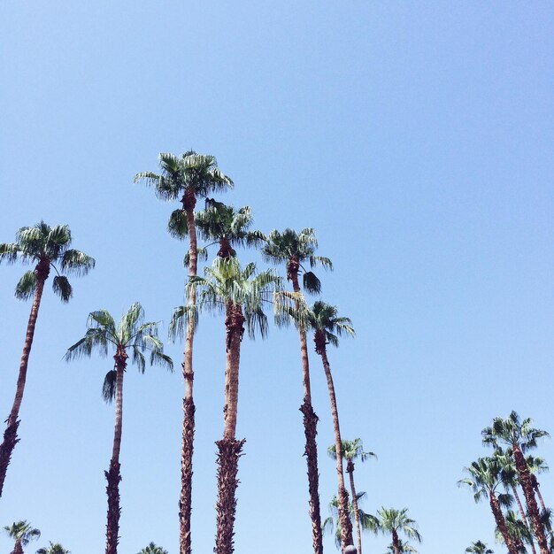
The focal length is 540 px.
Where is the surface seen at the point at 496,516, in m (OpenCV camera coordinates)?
(17.49, 19.11, 42.84)

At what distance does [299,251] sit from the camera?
107ft

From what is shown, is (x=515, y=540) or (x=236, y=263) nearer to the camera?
(x=236, y=263)

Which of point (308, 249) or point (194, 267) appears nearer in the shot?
point (194, 267)

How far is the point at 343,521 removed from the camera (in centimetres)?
2580

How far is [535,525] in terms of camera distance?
3738cm

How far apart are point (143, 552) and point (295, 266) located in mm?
37659

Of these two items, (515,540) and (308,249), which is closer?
(308,249)

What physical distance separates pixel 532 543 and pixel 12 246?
49709mm

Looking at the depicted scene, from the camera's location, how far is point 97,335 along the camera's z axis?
2581cm

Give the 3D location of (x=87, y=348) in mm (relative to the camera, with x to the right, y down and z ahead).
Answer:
(-9159, 3437, 25891)

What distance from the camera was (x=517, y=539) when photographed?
49094 millimetres

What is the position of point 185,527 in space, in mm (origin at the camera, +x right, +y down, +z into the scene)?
(-3355, 9158, 19656)

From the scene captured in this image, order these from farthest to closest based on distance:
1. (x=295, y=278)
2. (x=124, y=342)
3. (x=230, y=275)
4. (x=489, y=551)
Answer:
(x=489, y=551) > (x=295, y=278) > (x=124, y=342) > (x=230, y=275)

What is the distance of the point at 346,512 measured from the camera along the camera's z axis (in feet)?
85.8

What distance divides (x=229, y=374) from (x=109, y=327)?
1056 cm

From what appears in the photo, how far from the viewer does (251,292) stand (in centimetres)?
1844

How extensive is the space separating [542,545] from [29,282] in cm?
3718

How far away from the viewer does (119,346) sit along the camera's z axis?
2569cm

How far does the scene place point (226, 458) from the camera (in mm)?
15977

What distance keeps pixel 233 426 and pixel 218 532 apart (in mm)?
3033

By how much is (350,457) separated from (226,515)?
92.0 ft

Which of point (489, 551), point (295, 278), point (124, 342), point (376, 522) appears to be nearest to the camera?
point (124, 342)
